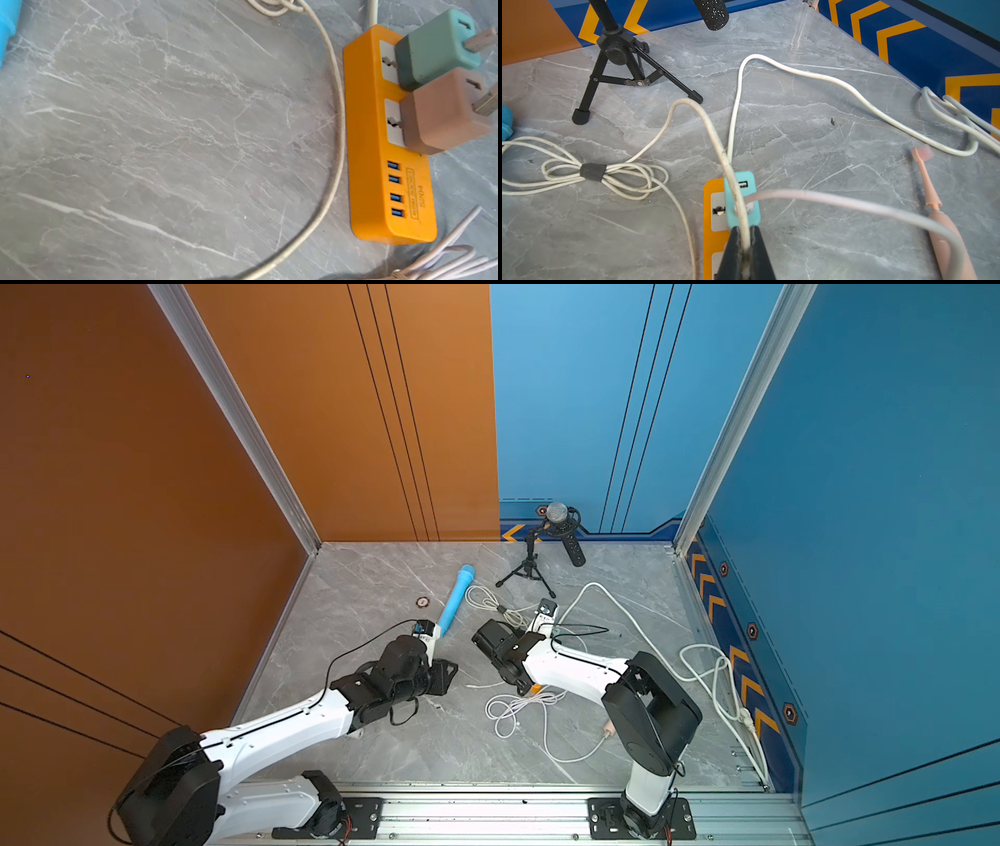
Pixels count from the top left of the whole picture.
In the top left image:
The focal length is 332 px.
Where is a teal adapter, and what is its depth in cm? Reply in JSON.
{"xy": [437, 49], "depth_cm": 23.4}
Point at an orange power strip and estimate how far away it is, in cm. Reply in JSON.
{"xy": [380, 196], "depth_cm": 22.6}
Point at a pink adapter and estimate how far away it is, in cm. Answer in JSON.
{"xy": [448, 113], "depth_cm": 21.8}
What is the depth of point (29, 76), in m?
0.187
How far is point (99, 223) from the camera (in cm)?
18.0
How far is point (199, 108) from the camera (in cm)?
22.3
